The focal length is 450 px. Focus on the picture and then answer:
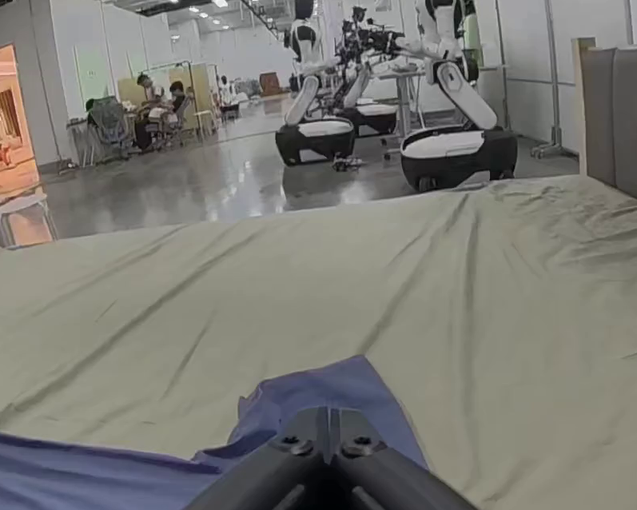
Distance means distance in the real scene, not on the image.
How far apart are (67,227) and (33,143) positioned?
14.187 ft

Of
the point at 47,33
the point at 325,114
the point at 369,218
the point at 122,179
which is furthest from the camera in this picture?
the point at 47,33

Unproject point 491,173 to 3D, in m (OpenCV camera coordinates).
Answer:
(1.035, -0.479, 2.552)

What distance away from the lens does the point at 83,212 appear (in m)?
4.039

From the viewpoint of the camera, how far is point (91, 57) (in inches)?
264.51

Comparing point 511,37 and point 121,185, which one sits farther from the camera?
point 121,185

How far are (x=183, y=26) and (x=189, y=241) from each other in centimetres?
774.0

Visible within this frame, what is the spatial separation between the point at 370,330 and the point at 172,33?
27.281 feet

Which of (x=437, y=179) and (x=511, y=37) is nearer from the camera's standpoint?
(x=437, y=179)

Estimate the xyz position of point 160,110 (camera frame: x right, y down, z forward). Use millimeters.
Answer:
(-2579, -2312, 6841)

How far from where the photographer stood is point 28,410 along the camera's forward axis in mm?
484

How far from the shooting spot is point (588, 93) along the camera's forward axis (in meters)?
0.992

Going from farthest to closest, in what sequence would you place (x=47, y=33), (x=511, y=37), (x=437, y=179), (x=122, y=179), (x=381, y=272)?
(x=47, y=33)
(x=122, y=179)
(x=511, y=37)
(x=437, y=179)
(x=381, y=272)

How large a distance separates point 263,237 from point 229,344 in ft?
1.442

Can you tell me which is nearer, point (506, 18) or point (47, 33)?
point (506, 18)

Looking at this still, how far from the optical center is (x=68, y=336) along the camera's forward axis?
2.164 feet

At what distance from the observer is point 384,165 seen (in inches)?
145.19

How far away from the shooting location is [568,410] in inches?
15.19

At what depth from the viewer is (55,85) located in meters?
6.280

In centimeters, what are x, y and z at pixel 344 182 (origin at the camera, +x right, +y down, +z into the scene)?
(19.8, -54.3, 338.2)

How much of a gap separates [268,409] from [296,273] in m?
0.359

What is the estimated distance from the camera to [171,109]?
22.836ft

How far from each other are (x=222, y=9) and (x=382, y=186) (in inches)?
238.38
